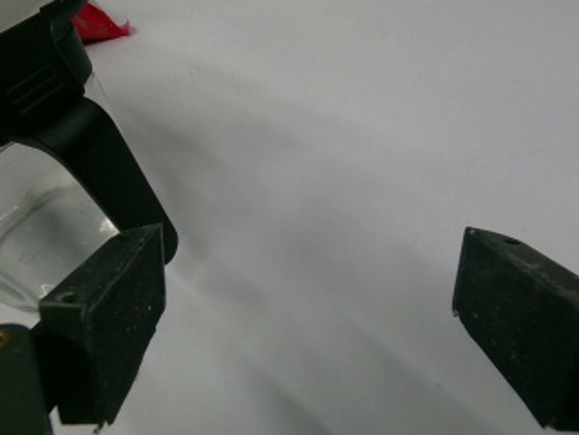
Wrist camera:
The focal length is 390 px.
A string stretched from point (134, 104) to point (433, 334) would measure 208 mm.
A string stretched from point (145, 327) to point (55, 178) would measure 154 mm.
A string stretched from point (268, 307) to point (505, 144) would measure 135 mm.
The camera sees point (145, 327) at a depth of 78 mm.
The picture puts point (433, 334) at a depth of 131 mm.
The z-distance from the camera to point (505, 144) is 187 mm.
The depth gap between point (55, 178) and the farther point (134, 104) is 43 mm.
